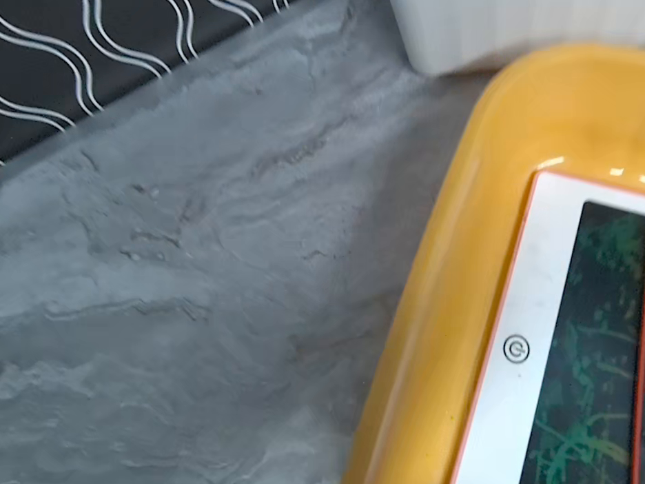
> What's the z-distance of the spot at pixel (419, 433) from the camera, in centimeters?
20.5 centimeters.
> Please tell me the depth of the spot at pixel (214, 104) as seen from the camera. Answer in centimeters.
29.5 centimeters.
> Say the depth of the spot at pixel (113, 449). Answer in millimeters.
273 millimeters.
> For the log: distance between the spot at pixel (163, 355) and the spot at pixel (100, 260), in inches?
2.6 inches.
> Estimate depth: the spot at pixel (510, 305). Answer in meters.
0.208 meters.
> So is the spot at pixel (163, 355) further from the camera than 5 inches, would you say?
Yes.
